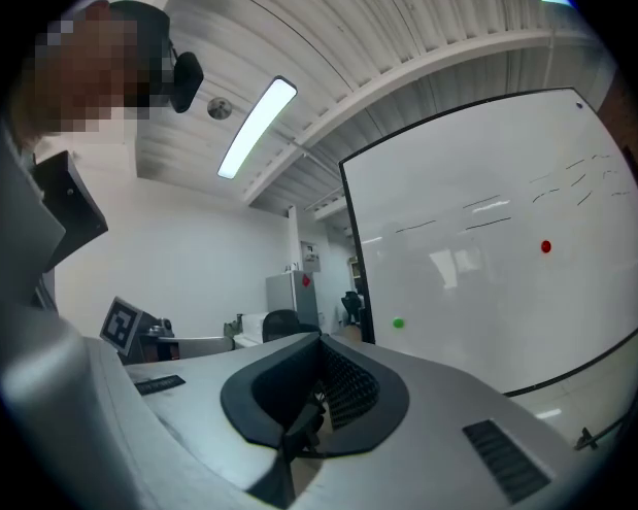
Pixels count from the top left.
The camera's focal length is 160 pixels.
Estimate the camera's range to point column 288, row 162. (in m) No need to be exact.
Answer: 2.03 meters.
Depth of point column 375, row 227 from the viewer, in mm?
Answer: 561 millimeters.
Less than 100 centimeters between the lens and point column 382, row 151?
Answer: Yes.
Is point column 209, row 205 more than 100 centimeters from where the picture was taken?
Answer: Yes.
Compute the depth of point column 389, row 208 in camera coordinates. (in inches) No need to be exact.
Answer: 21 inches.
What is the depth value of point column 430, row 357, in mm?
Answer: 385 millimeters.
